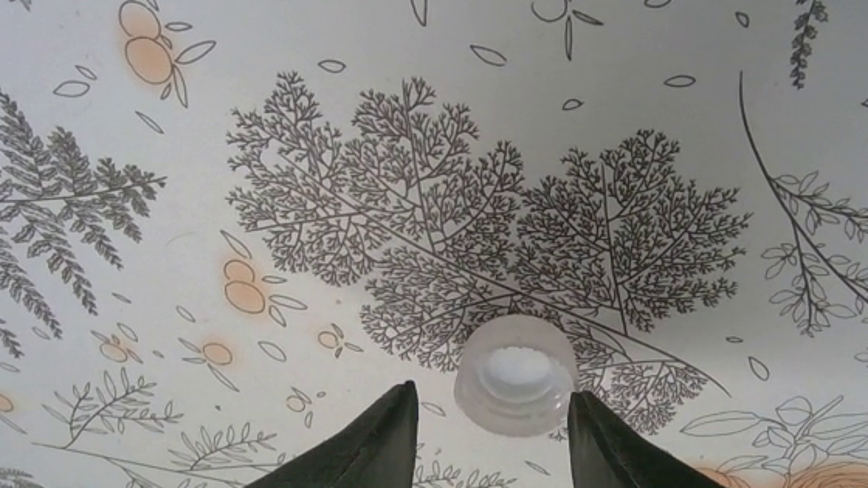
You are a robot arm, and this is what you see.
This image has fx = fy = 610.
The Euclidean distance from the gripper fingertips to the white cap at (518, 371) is 0.01 metres.
